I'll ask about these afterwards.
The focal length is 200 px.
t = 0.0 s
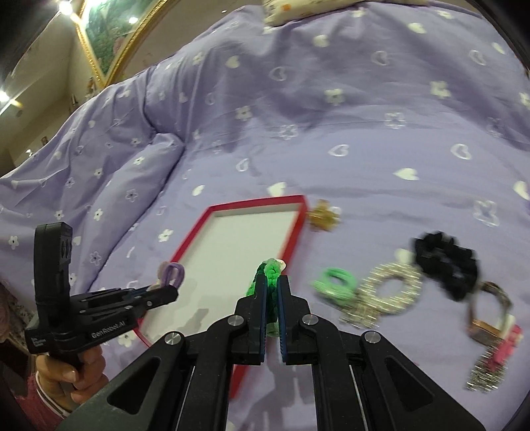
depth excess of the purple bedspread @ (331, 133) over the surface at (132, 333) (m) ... 0.128
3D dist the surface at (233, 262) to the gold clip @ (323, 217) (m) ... 0.147
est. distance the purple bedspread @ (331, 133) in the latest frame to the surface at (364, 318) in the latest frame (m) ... 0.365
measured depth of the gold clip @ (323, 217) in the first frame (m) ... 0.272
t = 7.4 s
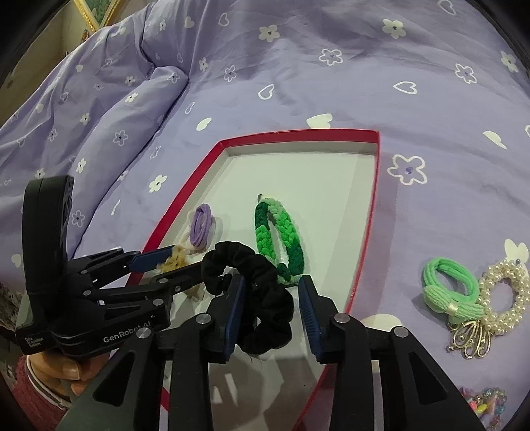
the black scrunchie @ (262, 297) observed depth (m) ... 0.128
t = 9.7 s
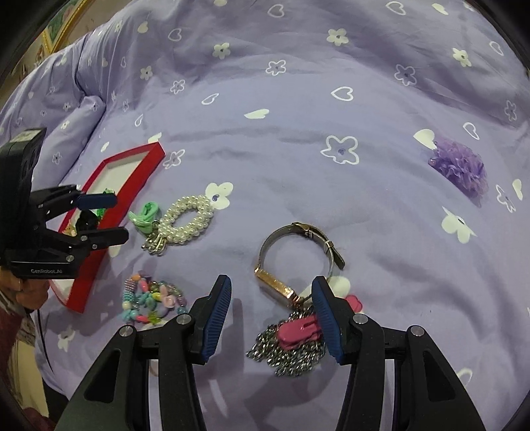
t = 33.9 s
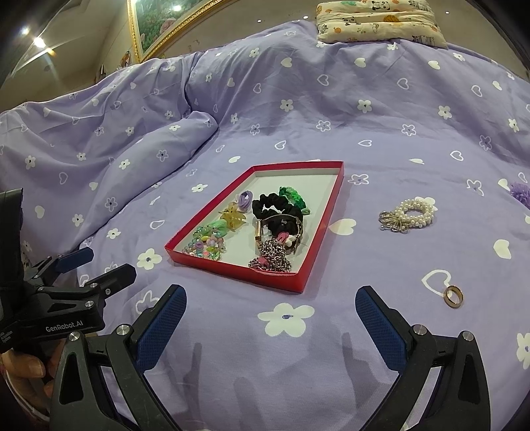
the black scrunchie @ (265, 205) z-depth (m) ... 0.312
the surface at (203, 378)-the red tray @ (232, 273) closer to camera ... surface at (203, 378)
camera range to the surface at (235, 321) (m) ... 0.151
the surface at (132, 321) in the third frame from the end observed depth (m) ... 0.085
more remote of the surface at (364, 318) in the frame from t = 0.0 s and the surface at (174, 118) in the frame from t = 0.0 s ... surface at (174, 118) in the frame from t = 0.0 s
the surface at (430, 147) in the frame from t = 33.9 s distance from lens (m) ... 0.346
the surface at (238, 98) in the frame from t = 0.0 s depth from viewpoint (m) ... 0.459
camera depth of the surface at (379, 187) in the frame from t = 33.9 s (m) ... 0.311
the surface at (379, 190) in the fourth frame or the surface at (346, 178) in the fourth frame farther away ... surface at (346, 178) in the fourth frame
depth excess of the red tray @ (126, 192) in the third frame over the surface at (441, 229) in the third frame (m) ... 0.108
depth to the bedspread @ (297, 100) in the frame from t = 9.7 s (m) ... 0.266
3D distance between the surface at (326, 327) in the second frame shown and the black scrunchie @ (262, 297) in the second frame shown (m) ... 0.059
